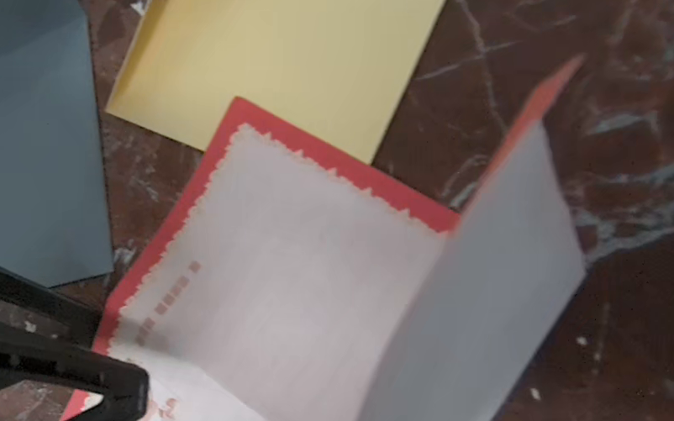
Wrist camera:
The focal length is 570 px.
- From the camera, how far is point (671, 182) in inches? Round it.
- 8 in
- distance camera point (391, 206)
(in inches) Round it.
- 8 in
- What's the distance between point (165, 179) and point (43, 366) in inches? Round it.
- 4 in
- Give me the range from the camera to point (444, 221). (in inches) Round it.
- 8 in
